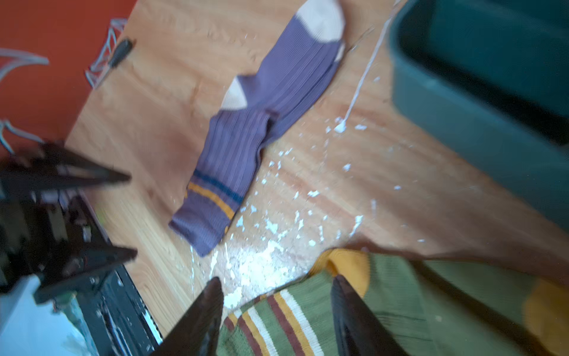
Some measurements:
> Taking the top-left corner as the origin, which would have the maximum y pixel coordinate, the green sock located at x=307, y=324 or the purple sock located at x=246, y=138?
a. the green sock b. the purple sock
a
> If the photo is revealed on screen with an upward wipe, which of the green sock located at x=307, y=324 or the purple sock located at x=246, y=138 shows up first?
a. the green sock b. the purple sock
a
